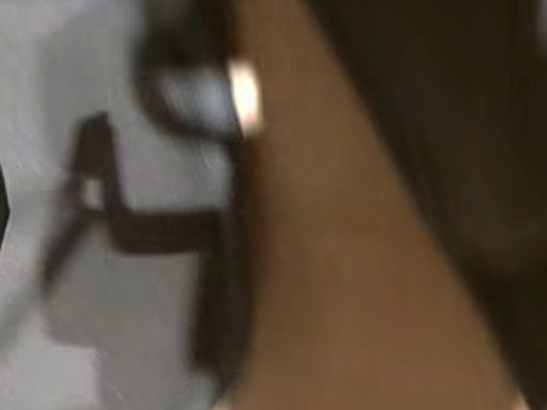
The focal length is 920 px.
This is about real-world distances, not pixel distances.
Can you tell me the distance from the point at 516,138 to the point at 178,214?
0.069 metres

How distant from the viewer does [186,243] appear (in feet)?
0.633

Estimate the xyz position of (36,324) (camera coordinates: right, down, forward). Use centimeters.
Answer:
(-5.1, 2.6, 19.8)

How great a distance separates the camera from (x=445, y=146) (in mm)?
185

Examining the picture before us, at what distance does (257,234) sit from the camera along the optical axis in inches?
8.41

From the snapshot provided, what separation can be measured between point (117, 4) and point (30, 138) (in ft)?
0.106

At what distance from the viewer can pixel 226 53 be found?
0.179m

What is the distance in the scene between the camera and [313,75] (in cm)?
19.1

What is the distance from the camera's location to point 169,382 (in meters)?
0.222

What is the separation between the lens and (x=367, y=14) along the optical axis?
0.173 m

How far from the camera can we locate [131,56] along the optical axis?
6.91 inches

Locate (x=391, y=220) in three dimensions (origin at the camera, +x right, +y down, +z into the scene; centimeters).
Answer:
(2.7, 0.4, 21.0)

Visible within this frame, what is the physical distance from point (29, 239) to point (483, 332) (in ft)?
0.356

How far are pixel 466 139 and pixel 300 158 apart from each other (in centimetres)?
4.0

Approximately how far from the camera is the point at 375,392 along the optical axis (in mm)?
230

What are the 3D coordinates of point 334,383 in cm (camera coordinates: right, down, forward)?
(1.5, 4.5, 23.0)
